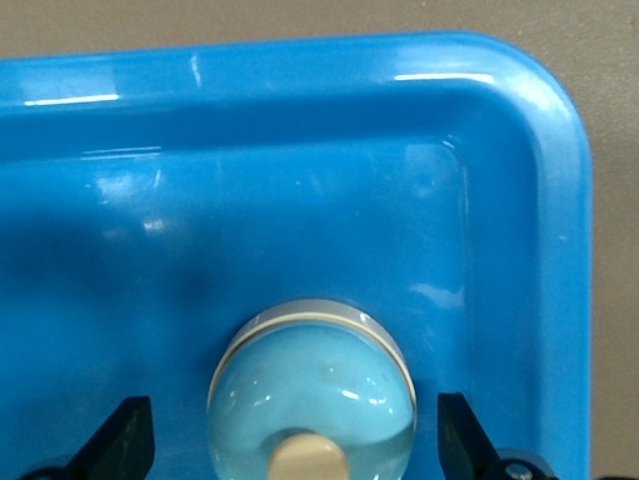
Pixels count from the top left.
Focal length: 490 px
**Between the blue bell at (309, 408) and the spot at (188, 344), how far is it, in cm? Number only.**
5.3

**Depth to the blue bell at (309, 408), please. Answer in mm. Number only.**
124

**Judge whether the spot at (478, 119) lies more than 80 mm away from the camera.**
Yes.

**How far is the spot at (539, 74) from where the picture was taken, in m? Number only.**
0.117

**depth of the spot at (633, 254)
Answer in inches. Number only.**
6.1

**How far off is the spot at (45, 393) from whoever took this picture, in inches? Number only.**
6.3

